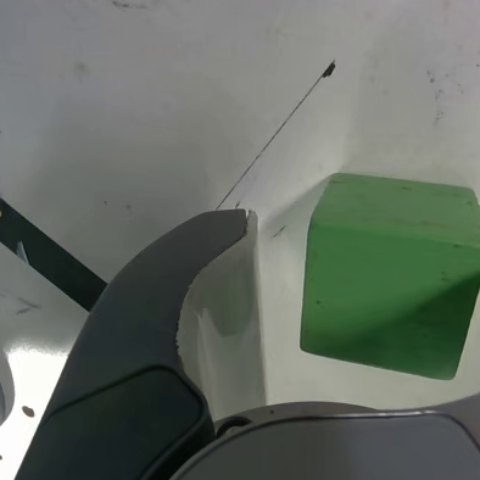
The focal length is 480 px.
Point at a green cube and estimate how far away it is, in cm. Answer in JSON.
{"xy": [397, 247], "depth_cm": 10.5}
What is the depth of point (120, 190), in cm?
17.3
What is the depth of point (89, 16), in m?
0.147
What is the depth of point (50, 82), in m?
0.161
